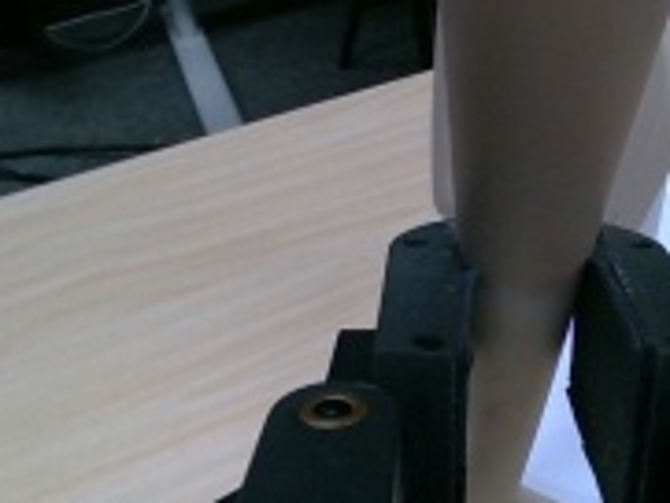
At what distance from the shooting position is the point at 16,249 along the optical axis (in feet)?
1.456

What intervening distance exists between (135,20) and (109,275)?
63.81 inches

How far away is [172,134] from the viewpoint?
63.27 inches

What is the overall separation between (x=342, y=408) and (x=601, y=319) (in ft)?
0.114

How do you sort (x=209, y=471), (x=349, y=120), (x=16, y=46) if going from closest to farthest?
(x=209, y=471) → (x=349, y=120) → (x=16, y=46)

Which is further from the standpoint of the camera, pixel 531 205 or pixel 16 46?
pixel 16 46

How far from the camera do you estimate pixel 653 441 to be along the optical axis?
78 millimetres

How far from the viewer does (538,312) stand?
0.328 feet

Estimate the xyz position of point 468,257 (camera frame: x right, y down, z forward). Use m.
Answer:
(0.017, 0.001, 0.099)

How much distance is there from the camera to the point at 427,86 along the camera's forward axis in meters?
0.508

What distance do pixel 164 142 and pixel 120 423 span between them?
128.2 cm

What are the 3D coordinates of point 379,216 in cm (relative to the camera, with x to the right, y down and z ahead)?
(2.5, -1.8, 42.9)

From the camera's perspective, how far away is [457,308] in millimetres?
88

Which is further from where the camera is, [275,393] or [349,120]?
[349,120]

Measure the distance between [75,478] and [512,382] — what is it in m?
0.272

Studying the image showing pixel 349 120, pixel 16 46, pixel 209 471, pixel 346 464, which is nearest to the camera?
pixel 346 464

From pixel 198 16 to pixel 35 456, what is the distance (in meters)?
1.689

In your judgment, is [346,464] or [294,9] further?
[294,9]

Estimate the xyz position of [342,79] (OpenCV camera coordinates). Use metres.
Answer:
(0.023, -0.348, 1.672)

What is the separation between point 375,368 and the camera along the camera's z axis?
0.265 ft

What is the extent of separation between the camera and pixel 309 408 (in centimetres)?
7.6

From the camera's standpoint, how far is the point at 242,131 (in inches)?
19.58

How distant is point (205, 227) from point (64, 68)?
1.507 metres
